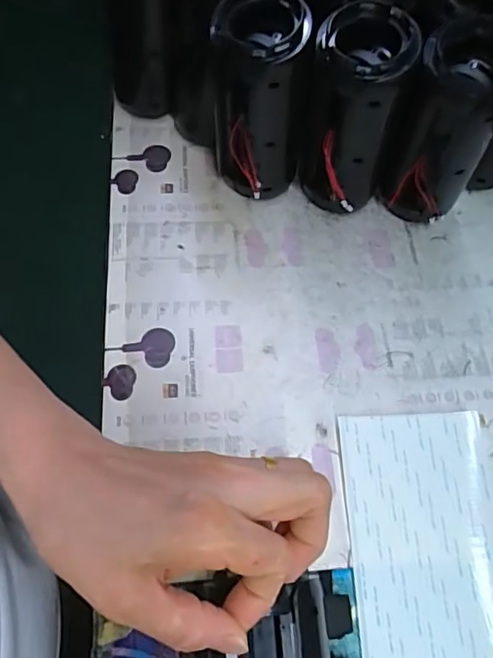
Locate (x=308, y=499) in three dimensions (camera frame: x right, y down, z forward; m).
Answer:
(0.029, 0.079, 0.251)

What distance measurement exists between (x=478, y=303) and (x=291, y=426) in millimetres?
180

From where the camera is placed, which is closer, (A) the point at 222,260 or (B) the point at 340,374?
(B) the point at 340,374

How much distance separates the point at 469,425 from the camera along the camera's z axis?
1.166ft

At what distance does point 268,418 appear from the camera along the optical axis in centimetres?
36.8

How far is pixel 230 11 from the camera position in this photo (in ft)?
1.159

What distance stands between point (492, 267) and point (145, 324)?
275mm

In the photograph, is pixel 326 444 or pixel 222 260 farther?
pixel 222 260

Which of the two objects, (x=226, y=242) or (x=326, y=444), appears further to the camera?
(x=226, y=242)

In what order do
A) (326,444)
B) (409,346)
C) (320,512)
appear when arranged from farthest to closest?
(409,346)
(326,444)
(320,512)

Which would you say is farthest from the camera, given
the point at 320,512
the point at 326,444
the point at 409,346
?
the point at 409,346

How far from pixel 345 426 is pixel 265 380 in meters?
0.063

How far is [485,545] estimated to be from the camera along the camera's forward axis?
328 mm

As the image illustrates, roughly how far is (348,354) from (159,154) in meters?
0.238

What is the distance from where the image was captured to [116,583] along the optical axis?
0.227m

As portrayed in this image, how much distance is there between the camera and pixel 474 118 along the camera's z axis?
0.342 metres

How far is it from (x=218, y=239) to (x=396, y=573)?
26.9 centimetres

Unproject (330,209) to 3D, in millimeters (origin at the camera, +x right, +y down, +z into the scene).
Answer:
(69, -98, 450)

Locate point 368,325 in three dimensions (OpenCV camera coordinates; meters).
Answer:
(0.091, -0.003, 0.405)

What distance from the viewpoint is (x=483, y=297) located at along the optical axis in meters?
0.423

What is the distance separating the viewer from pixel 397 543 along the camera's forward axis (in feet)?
1.085

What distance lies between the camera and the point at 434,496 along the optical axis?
1.120 feet

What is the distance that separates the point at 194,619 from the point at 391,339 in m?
0.244
